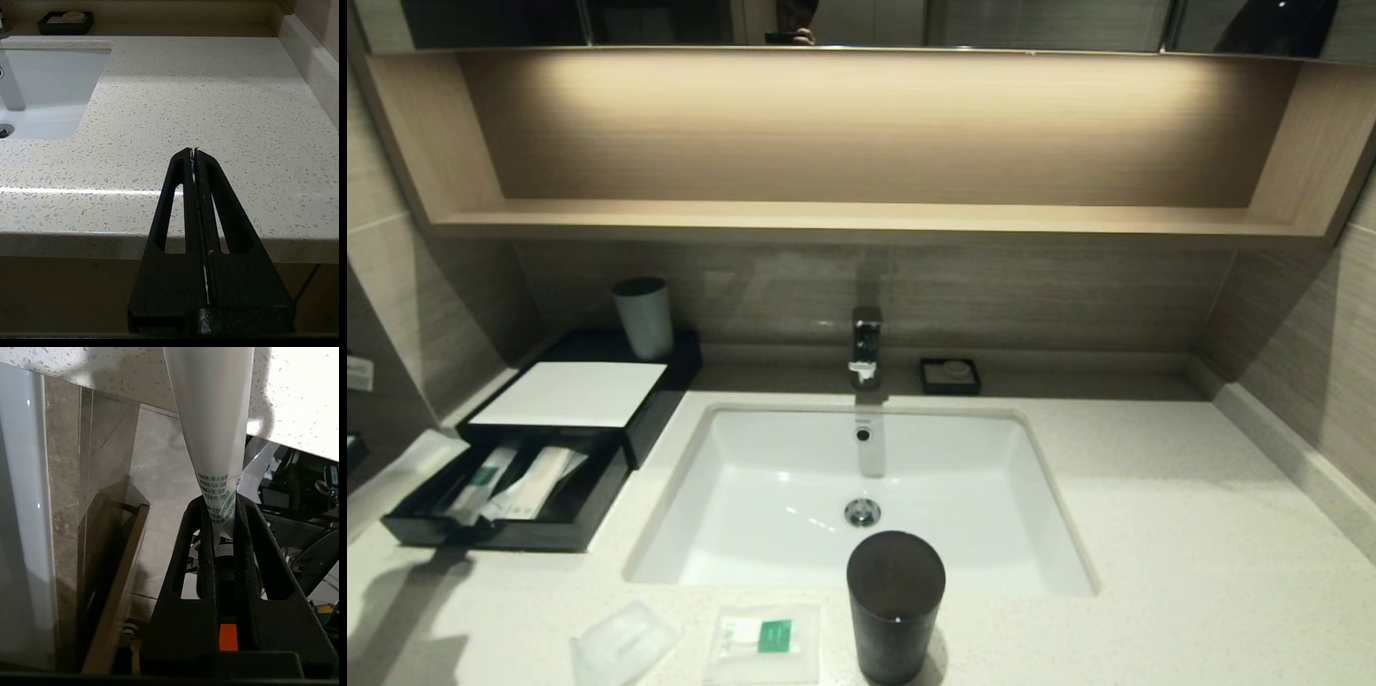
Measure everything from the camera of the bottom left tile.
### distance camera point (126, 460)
46.2 inches.

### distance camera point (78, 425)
22.0 inches.

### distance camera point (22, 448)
22.4 inches.

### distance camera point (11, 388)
19.6 inches.

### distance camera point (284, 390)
9.1 inches.

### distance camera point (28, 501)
25.5 inches.

